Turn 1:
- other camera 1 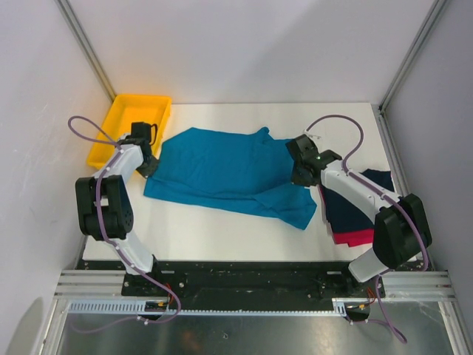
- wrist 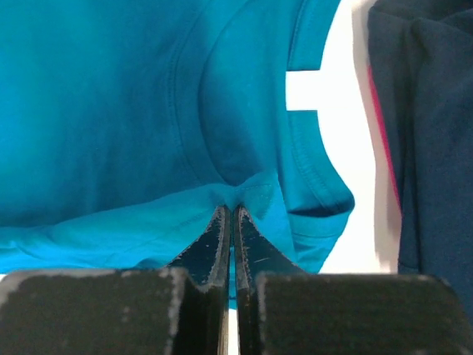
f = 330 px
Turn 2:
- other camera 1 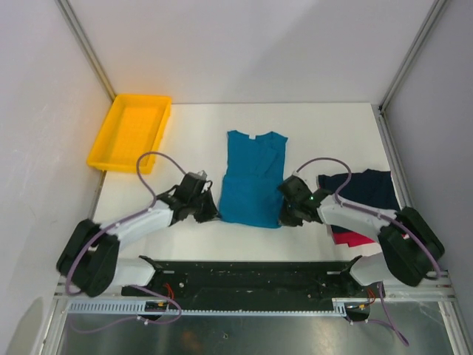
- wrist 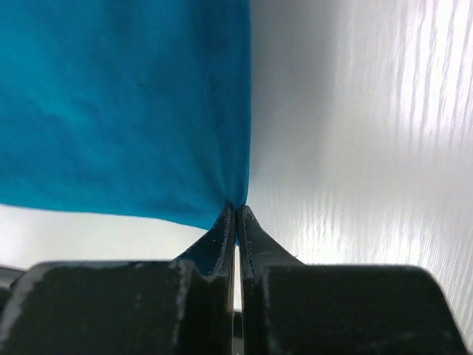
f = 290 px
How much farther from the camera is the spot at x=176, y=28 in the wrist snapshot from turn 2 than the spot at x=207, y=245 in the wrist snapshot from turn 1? 3.1 centimetres
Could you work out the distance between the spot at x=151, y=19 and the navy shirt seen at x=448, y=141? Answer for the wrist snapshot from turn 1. 19.4 centimetres
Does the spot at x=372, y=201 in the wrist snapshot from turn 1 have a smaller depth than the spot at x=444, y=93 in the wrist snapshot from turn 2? no
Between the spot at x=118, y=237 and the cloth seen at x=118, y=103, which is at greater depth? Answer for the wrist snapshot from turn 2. the spot at x=118, y=237
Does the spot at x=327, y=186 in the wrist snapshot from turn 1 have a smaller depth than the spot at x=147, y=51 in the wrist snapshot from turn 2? no
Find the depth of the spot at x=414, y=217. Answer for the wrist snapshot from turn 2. 15.1 centimetres
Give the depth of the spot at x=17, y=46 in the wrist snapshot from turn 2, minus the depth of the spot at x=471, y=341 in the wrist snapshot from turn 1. 12.5 centimetres
